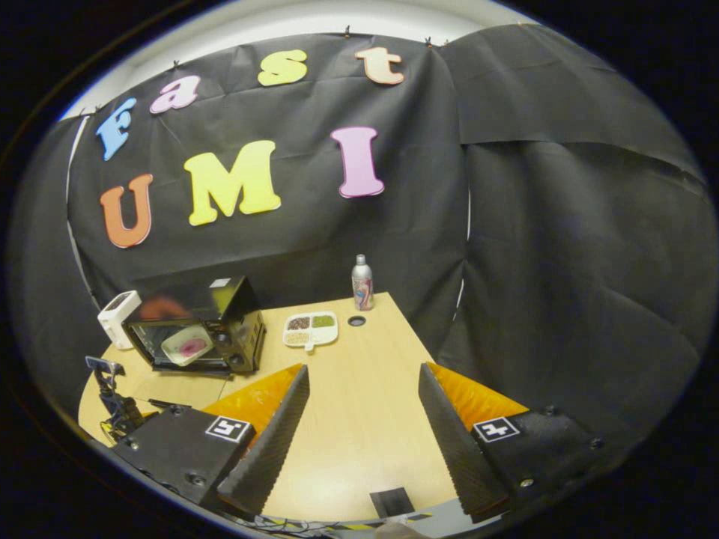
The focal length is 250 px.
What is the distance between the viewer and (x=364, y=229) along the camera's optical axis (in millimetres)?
916

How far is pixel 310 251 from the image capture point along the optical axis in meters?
0.895

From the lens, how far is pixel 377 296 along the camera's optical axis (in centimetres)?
85.6

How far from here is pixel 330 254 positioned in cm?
91.5

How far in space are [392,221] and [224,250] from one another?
2.199 feet

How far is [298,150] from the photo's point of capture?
30.22 inches

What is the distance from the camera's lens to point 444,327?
3.841 ft

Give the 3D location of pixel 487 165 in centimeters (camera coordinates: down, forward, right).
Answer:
(-47.0, 76.9, 50.3)

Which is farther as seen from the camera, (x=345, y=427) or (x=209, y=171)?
(x=209, y=171)

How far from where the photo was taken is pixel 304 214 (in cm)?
84.6

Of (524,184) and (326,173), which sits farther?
(326,173)

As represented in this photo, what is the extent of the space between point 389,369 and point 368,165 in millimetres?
782

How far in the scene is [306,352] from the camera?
1.889 feet

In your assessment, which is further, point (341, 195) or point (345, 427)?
point (341, 195)

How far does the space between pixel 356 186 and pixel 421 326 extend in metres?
0.795

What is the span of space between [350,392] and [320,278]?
57.2cm

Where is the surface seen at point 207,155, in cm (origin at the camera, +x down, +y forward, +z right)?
(-49.7, 67.6, -57.6)

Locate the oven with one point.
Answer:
(195, 329)
